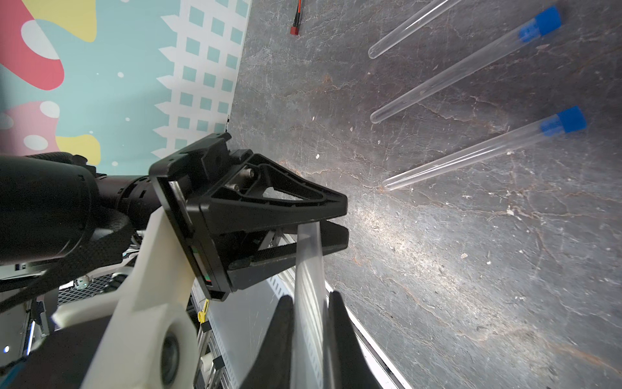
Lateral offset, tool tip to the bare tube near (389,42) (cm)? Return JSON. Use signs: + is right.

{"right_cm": 10.0}

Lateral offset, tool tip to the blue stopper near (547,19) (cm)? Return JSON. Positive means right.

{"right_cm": 18.4}

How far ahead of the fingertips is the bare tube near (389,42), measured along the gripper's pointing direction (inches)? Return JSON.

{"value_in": 9.8}

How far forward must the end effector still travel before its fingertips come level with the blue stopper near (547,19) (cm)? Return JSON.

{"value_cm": 14.1}

